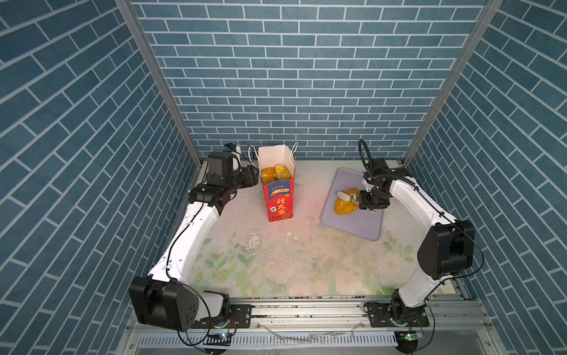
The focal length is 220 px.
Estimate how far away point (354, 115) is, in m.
1.06
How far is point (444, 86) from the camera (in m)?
0.94
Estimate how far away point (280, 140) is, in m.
1.18
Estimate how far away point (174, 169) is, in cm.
104.7
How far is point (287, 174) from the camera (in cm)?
98.4
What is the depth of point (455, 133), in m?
0.90
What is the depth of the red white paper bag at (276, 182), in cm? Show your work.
Real size ≈ 33.1 cm
Edges: (273, 145), (279, 220)
Size in pixels = √((279 − 273)² + (220 − 145)²) = 75 px
Distance from the camera = focal length × real size ÷ size in pixels = 220 × 33.1 ÷ 75 = 97.1 cm
